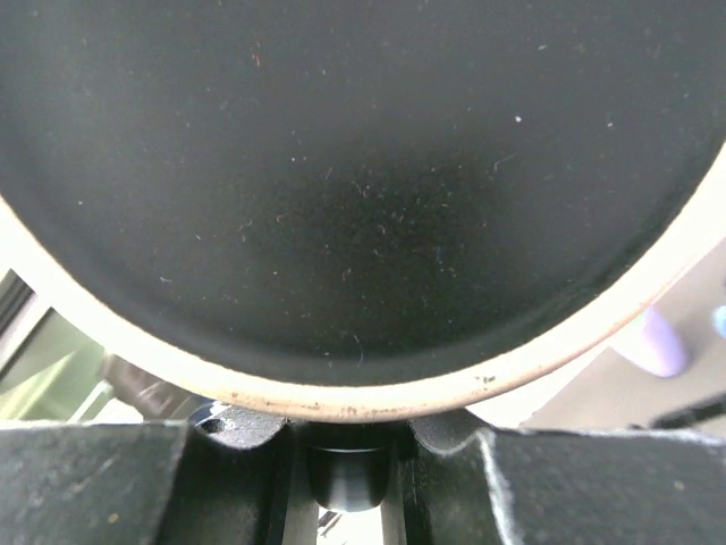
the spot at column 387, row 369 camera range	7.5cm.
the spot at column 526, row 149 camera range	7.6cm.
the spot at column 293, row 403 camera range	7.5cm.
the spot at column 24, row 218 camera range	7.8cm.
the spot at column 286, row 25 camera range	7.8cm.
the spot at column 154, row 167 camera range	8.0cm.
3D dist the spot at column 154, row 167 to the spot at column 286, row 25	3.5cm.
